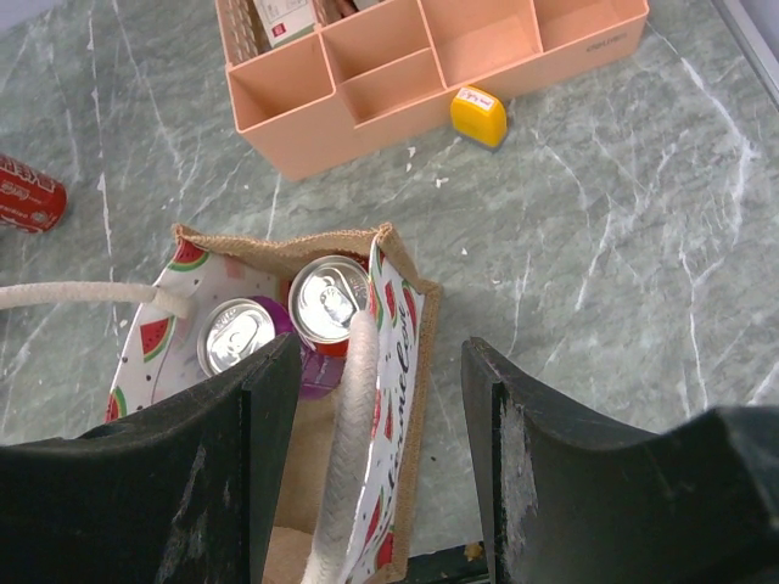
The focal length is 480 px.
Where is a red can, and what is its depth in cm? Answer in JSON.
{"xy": [33, 200], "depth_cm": 47.8}
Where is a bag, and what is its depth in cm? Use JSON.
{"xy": [212, 270], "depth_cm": 30.9}
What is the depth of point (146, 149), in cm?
50.4
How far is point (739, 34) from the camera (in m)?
0.382
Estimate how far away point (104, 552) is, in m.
0.054
